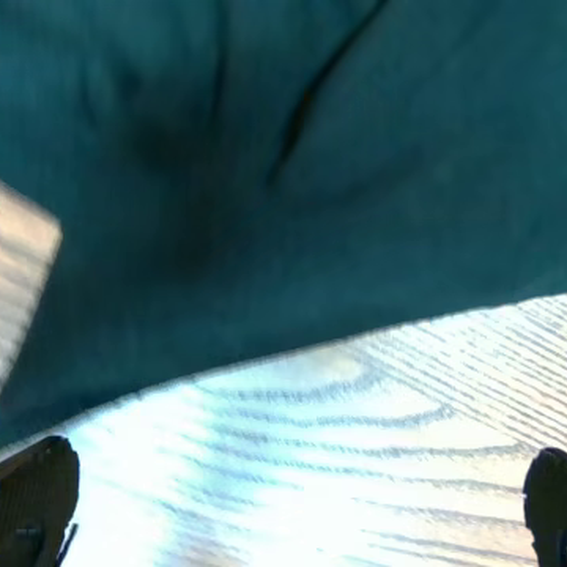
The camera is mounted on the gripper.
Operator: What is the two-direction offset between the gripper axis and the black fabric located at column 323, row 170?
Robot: 1 centimetre to the right, 3 centimetres up
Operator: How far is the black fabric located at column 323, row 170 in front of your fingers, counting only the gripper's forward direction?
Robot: 9 centimetres
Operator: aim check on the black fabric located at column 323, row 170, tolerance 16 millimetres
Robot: no
